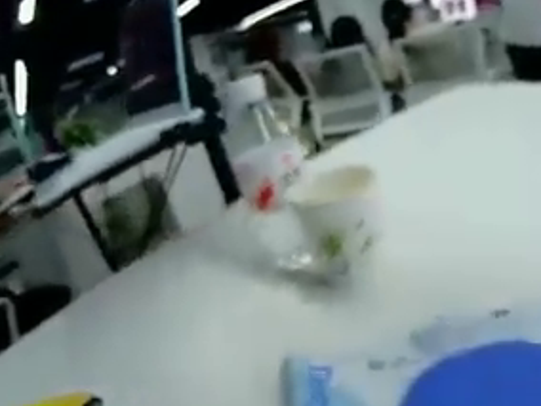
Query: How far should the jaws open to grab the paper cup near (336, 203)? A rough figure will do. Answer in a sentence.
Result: My estimate is 6 centimeters.
